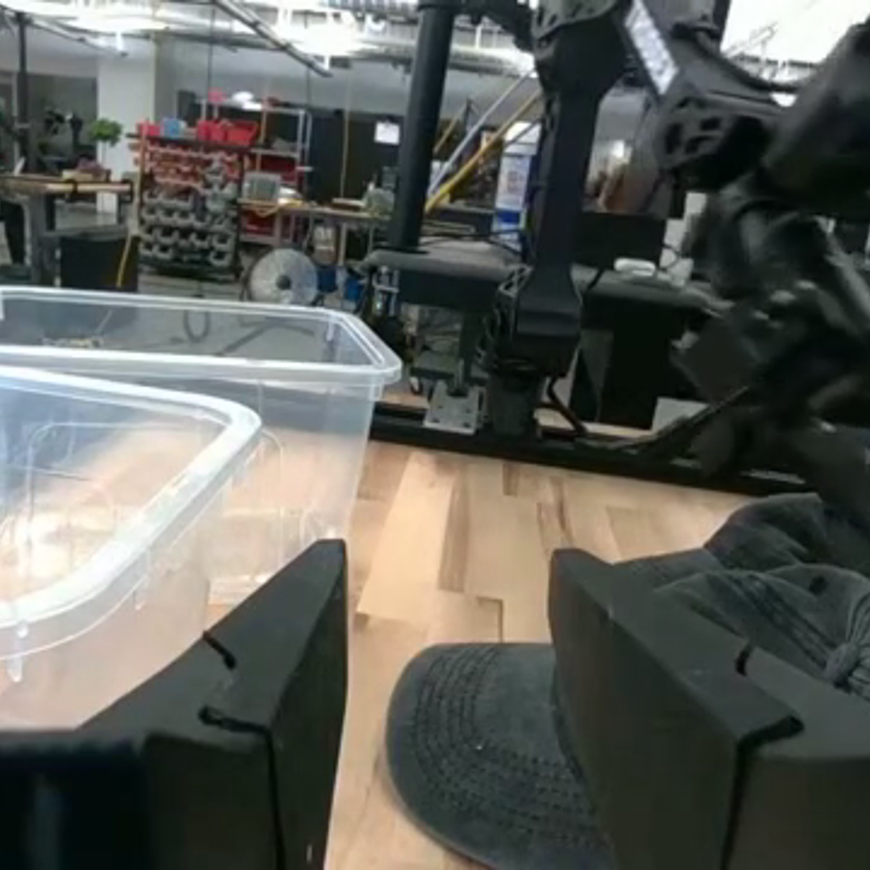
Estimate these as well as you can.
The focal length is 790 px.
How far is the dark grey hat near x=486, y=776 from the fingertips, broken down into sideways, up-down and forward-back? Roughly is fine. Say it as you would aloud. three centimetres right, eighteen centimetres down, sixteen centimetres forward
